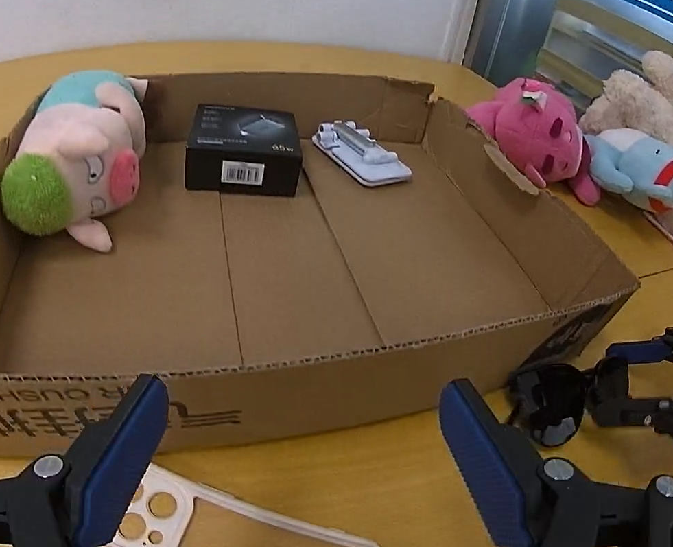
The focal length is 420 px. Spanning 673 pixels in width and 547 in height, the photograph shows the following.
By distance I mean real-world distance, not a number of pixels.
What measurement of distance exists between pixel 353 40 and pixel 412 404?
86.7 cm

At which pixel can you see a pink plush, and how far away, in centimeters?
(540, 130), 45.5 centimeters

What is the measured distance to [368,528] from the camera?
179 mm

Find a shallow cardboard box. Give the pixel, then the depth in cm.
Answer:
[273,394], 16.3 cm

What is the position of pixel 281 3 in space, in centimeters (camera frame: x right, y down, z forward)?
(-10.3, -55.7, 74.6)

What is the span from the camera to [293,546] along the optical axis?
165 mm

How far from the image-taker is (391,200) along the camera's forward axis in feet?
1.271

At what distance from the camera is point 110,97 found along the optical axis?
0.271 m

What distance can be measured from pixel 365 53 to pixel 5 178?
2.602 ft

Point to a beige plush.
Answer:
(636, 92)

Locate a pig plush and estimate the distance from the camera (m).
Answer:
(74, 164), 0.232 m

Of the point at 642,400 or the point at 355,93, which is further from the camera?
the point at 355,93

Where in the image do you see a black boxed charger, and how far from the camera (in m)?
(243, 150), 0.328 m

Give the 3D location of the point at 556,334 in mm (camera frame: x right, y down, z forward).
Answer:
(126, 35, 218)

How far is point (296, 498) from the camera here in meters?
0.184

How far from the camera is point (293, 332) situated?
259 millimetres

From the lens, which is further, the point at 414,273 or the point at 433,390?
the point at 414,273

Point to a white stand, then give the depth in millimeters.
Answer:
(362, 150), 406 millimeters

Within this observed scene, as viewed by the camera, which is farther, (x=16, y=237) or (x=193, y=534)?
(x=16, y=237)

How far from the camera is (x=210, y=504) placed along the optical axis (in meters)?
0.172

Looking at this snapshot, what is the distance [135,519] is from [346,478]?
0.106m

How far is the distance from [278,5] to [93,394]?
2.812ft

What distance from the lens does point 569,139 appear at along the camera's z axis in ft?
1.493
